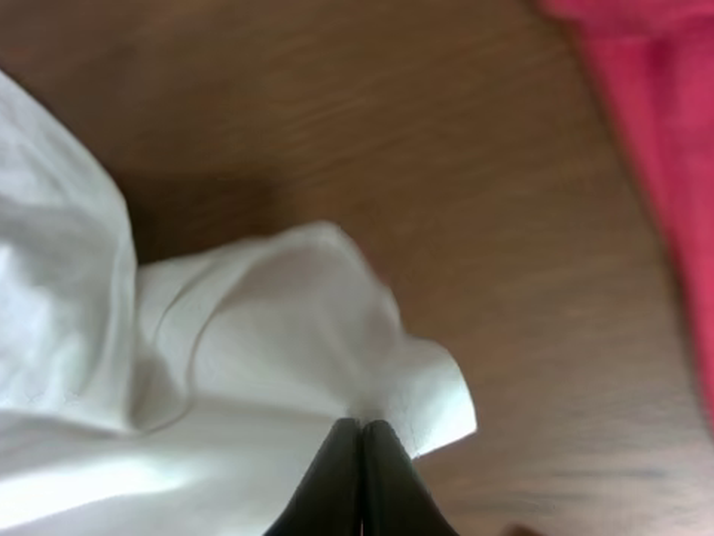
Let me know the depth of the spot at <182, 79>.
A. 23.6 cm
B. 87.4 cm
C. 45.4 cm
A.
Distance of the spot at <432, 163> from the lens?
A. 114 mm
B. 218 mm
B.
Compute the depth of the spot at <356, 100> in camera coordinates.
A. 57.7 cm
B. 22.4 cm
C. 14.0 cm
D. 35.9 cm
B.
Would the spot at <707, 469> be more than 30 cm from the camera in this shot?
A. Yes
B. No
B.
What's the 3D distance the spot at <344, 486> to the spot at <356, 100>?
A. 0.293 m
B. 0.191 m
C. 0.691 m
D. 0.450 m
B.
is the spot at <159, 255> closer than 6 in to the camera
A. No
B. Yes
A.
